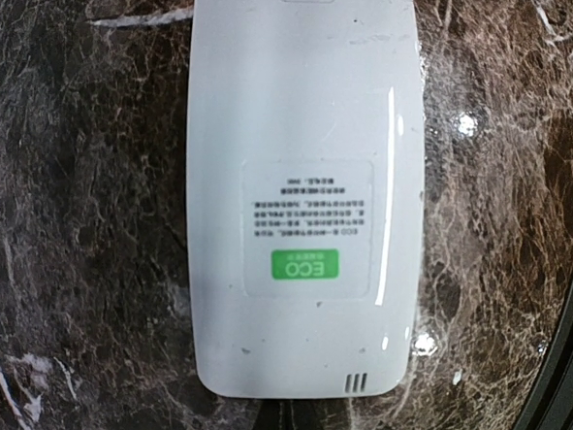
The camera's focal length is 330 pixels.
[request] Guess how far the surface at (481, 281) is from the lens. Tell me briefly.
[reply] The distance from the camera to the surface at (481, 281) is 91 mm.
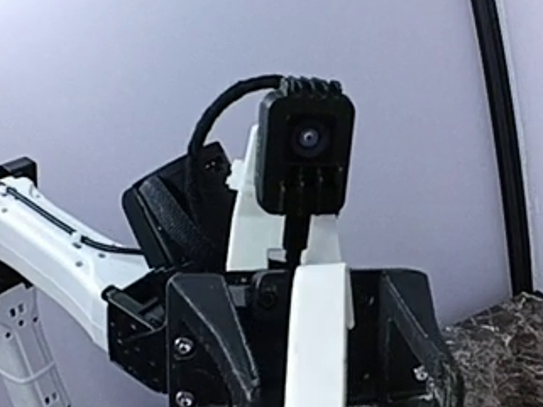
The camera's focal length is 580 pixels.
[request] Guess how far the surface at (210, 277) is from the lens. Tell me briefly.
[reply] The distance from the camera to the surface at (210, 277) is 217 mm.
